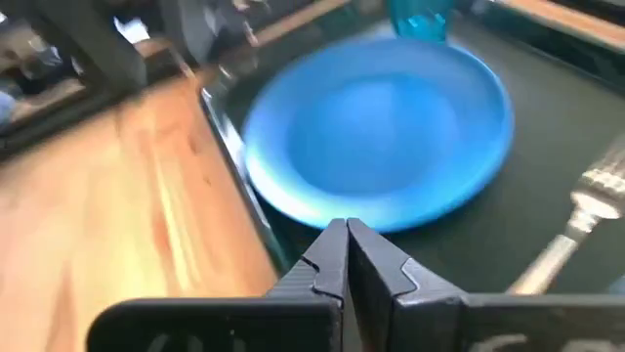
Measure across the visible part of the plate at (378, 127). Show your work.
Real size ~ 24.0 cm
Edges: (243, 134), (512, 134)
Size in pixels = 512 - 243 = 269 px
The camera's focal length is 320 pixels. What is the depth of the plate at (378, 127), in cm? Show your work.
Depth = focal length * real size / size in pixels = 320 * 24.0 / 269 = 28.6 cm
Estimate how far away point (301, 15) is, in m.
0.475
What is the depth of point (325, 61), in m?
0.365
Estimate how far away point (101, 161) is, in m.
0.392
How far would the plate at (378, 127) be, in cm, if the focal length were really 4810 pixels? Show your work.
Depth = focal length * real size / size in pixels = 4810 * 24.0 / 269 = 429.1 cm
